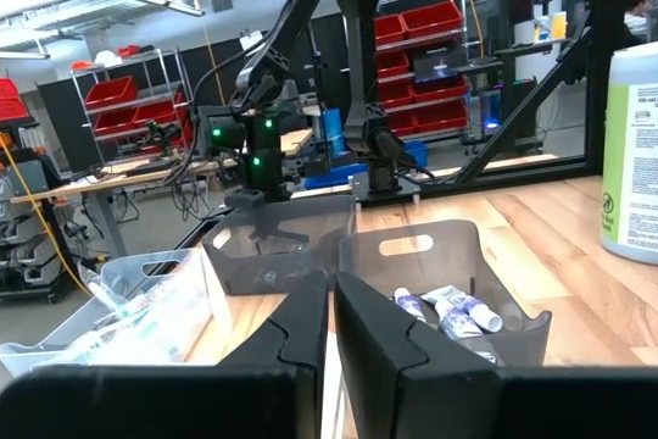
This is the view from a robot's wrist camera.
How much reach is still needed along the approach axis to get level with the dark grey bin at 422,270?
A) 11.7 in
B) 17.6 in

A) 11.7 in

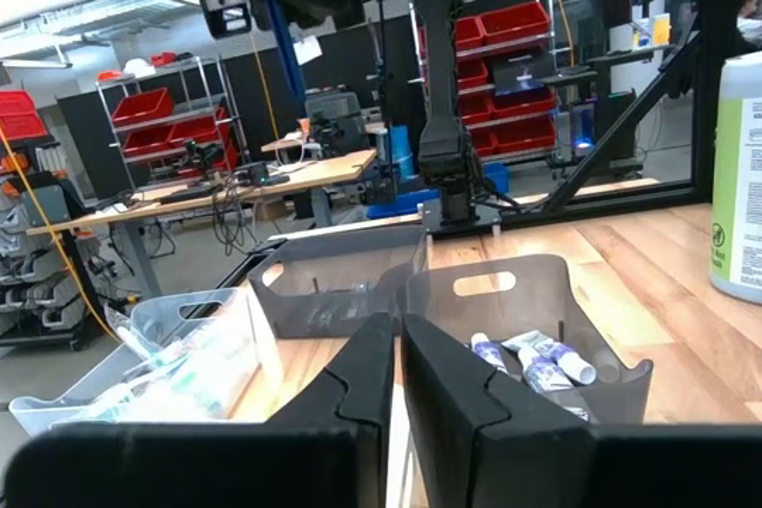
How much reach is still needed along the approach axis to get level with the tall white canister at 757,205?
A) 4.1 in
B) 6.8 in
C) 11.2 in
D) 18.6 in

C) 11.2 in

